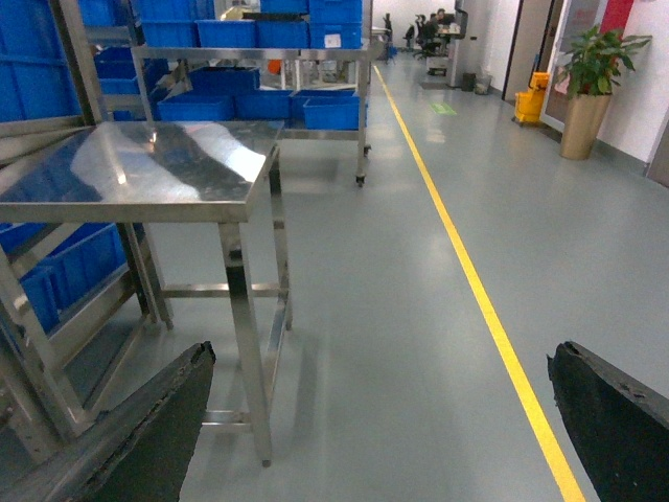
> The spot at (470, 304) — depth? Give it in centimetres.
It's 178.6 cm away.
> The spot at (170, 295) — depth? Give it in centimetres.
It's 153.0 cm away.
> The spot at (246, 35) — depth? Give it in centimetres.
It's 260.7 cm away.
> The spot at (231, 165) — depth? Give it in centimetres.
It's 90.2 cm away.
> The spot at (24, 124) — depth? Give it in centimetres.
It's 101.5 cm away.
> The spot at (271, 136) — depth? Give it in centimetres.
It's 111.0 cm away.
